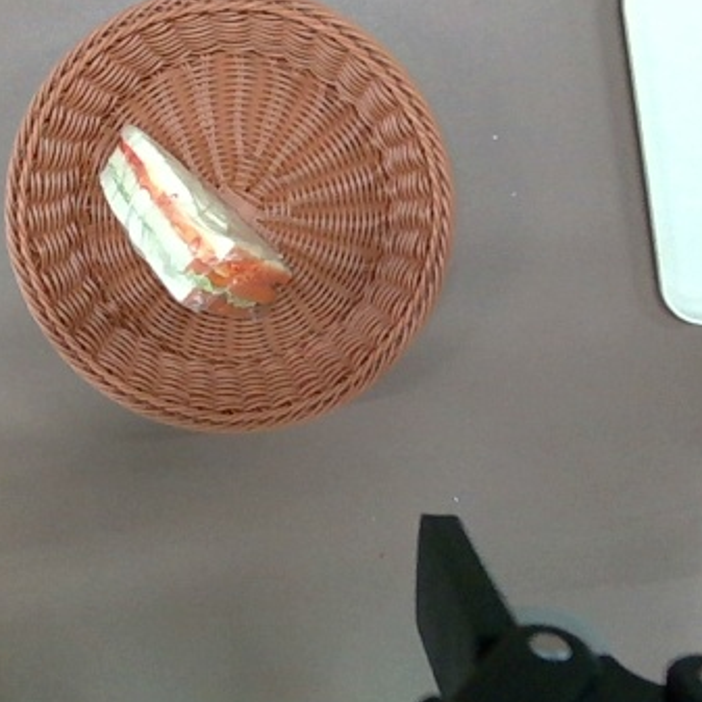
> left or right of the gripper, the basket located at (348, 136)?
Right.
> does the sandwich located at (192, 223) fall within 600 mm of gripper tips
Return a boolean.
True
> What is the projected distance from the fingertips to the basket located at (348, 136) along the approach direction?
411 mm.
